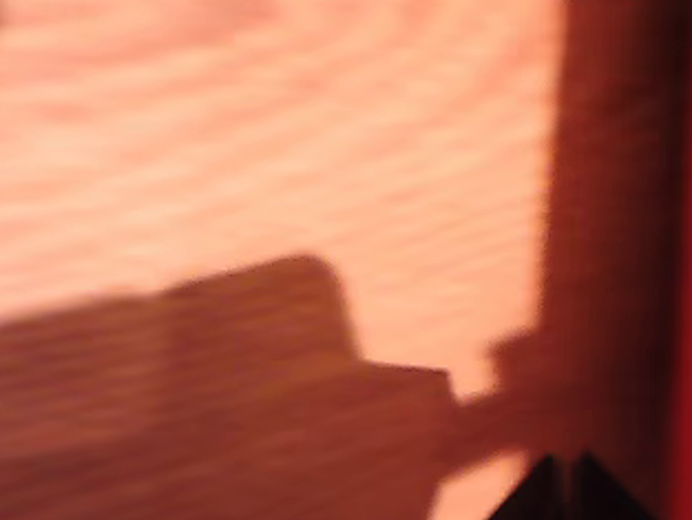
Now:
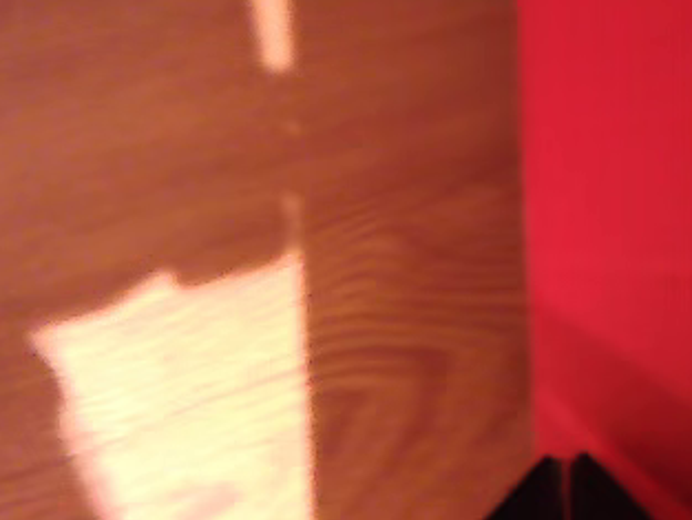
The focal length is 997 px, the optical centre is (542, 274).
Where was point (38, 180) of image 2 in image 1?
out of view
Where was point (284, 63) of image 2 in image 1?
out of view
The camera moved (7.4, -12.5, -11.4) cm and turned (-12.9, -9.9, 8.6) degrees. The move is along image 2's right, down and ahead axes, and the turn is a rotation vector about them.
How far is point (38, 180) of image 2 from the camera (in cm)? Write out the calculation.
Same point in image 1: out of view, so can't triangulate
Depth ~ 24.2 cm
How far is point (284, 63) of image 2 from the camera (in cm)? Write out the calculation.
Same point in image 1: out of view, so can't triangulate
Depth ~ 27.0 cm
